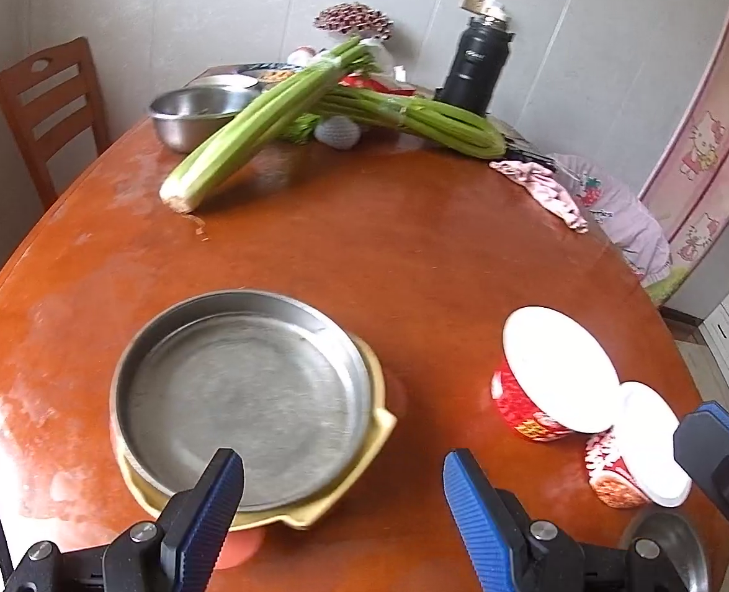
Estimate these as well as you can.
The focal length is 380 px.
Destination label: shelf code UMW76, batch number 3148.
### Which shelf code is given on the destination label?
UMW76

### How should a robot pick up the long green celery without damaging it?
Grip it gently around the thick part of the stalks so they don't snap or bruise.

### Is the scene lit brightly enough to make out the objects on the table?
Yes, the scene is bright enough for the objects to be seen clearly.

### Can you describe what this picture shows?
Gripper fingers are in front of a reddish-brown wooden table holding a round metal pan, celery, red and white paper tubs, metal bowls and a dark bottle.

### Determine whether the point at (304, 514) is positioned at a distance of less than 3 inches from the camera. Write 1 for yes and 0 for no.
0

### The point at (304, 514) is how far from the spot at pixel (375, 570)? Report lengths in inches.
About 2.8 inches.

